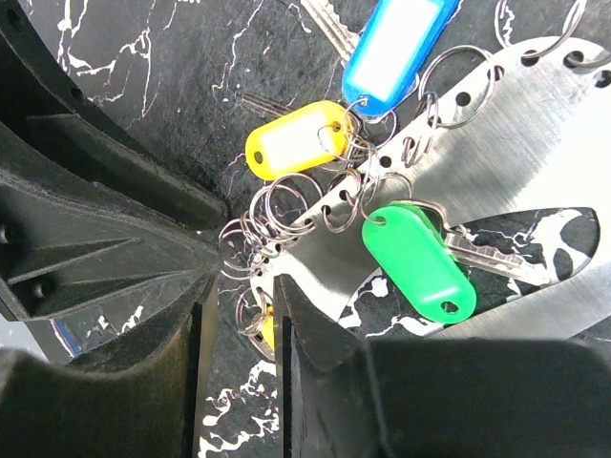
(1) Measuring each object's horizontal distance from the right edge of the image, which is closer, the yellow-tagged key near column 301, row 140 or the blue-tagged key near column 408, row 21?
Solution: the blue-tagged key
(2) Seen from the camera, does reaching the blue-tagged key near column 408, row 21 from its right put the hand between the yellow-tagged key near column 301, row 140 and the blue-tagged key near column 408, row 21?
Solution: no
